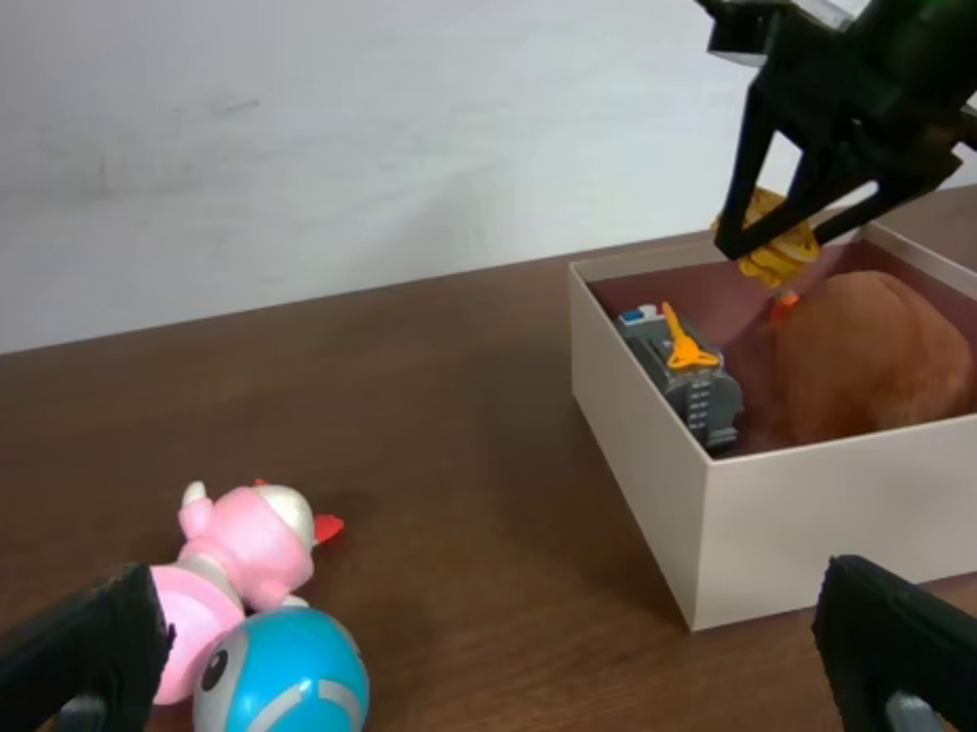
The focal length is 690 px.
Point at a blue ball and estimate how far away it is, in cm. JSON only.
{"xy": [281, 682], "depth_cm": 22.0}
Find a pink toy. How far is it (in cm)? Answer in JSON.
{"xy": [254, 532], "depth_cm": 30.4}
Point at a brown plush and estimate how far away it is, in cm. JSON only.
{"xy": [872, 363], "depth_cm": 33.2}
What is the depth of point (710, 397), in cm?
33.1
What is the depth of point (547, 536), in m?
0.343
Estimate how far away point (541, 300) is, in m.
0.575
